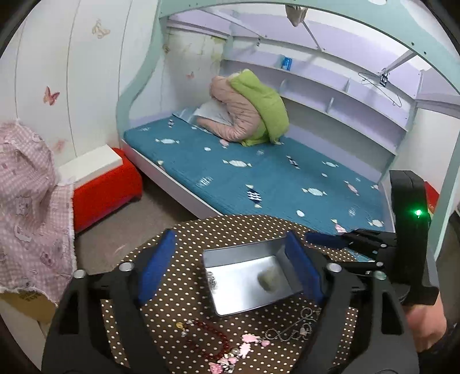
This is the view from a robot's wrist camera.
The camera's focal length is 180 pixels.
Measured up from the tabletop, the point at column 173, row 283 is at 0.0 cm.
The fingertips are 17.0 cm off the tabletop.
